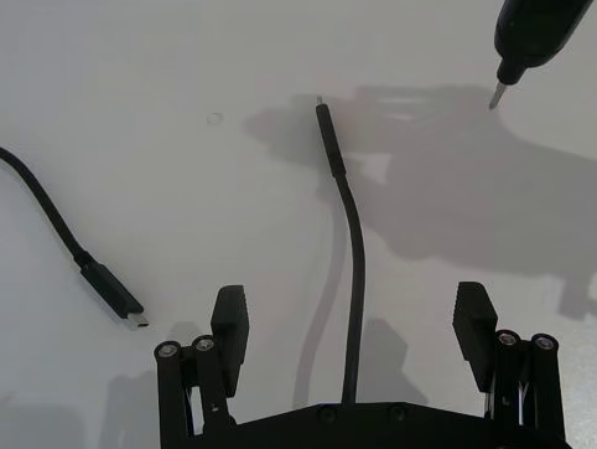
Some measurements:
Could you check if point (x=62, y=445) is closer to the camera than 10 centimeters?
No.
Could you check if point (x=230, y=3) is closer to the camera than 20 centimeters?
No.
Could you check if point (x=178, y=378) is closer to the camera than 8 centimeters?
No.
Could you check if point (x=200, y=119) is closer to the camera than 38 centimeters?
Yes.
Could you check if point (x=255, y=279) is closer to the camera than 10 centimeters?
No.
